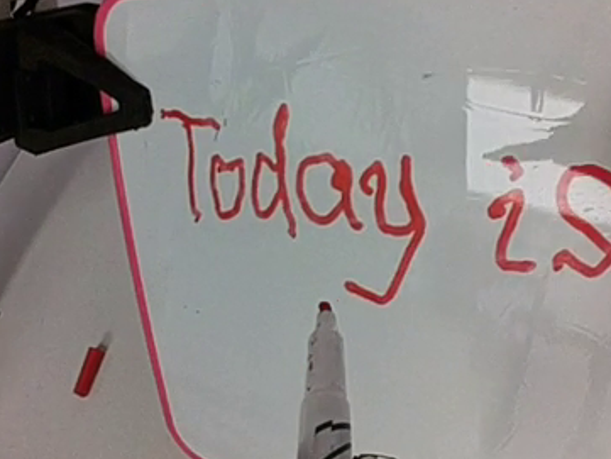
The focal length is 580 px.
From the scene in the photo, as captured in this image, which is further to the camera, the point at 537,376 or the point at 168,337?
the point at 168,337

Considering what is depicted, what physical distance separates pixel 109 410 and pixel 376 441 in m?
0.26

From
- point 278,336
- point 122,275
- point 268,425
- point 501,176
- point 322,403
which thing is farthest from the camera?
point 122,275

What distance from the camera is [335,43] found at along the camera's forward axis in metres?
0.19

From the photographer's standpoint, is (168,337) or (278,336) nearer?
(278,336)

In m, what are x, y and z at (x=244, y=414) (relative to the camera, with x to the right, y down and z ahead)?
(-0.033, 0.099, 0.302)

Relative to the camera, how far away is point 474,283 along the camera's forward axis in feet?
0.64

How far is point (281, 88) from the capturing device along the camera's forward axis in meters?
0.21

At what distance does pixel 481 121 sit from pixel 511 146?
0.041 feet

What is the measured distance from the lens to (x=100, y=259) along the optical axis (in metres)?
0.49

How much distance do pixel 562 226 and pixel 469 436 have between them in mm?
102

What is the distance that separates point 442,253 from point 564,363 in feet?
0.20

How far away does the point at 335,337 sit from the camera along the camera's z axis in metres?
0.13

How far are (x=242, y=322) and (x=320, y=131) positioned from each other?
4.26 inches

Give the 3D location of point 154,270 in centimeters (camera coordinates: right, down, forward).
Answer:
(-7.9, 2.2, 29.7)

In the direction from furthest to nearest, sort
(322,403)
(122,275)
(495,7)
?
(122,275) → (495,7) → (322,403)

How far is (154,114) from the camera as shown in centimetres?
25.4

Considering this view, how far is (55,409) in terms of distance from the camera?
1.476 ft

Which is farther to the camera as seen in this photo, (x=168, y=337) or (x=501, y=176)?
(x=168, y=337)

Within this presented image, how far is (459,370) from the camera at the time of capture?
0.21 m

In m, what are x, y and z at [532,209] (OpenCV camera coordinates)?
(0.072, -0.006, 0.174)

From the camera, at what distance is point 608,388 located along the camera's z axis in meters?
0.18

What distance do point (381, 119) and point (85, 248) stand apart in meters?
0.39
